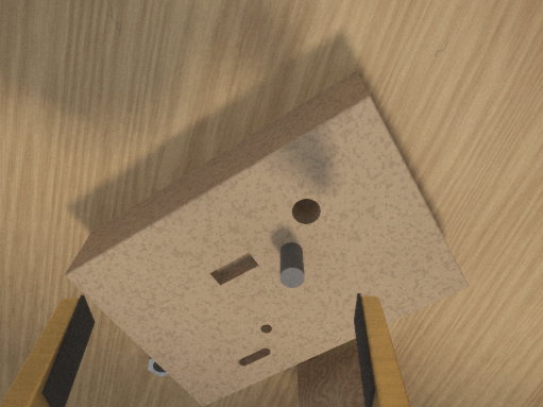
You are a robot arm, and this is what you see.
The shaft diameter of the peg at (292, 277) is 0.9 centimetres.
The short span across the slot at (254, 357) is 0.4 centimetres.
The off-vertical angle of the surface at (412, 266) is 90 deg.
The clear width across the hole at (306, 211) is 1.0 centimetres.
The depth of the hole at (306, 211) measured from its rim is 1.5 centimetres.
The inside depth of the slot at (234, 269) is 0.6 centimetres.
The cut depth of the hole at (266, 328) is 0.4 centimetres.
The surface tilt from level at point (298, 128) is 90 deg.
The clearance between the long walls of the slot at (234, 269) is 0.7 centimetres.
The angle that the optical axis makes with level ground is 63 deg.
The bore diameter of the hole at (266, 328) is 0.5 centimetres.
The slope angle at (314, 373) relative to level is 90 deg.
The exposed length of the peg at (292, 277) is 1.6 centimetres.
